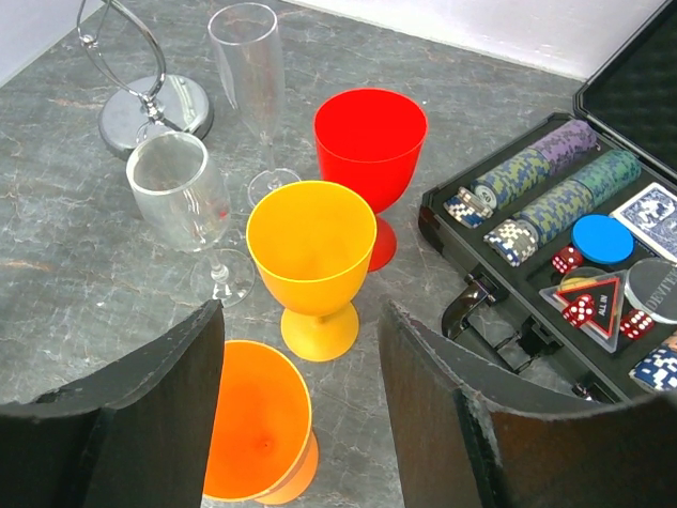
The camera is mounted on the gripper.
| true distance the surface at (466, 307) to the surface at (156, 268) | 313 mm. |
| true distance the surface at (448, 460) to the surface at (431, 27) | 702 mm. |
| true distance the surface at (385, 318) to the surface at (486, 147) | 471 mm. |
